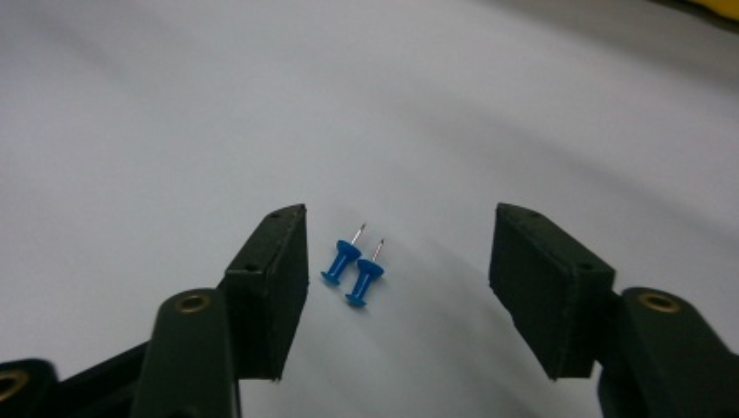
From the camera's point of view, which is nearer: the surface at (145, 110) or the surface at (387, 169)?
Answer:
surface at (387, 169)
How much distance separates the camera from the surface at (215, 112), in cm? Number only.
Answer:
16.7
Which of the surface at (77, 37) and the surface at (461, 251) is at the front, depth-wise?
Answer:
surface at (461, 251)
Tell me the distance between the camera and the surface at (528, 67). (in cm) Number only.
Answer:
17.2
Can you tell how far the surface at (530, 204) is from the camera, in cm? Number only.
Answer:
13.3
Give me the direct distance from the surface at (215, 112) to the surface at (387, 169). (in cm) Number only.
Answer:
8.3
